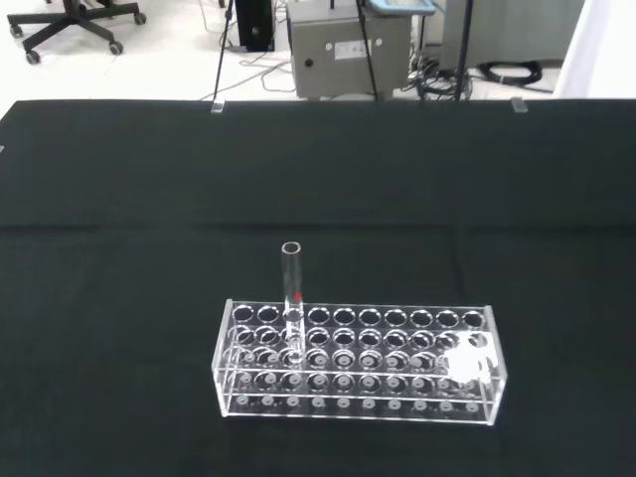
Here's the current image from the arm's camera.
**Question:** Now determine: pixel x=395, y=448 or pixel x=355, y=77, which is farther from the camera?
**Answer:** Pixel x=355, y=77 is more distant.

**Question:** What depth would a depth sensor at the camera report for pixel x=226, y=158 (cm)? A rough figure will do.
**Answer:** Roughly 90 cm from the viewpoint.

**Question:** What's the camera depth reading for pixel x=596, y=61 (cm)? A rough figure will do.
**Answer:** The depth is 162 cm.

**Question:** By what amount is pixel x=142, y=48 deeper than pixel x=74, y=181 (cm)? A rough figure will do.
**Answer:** Close to 198 cm.

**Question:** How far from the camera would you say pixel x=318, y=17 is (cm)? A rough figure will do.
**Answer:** Roughly 204 cm from the viewpoint.

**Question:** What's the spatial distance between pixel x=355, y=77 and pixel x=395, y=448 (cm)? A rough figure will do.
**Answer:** 179 cm

